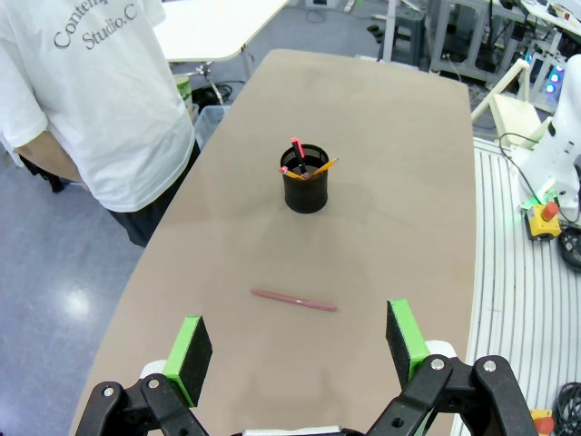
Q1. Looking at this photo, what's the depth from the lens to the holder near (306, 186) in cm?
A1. About 54.7cm

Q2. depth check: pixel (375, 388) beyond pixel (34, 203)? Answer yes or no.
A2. No

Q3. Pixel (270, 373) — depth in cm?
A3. About 47.0cm

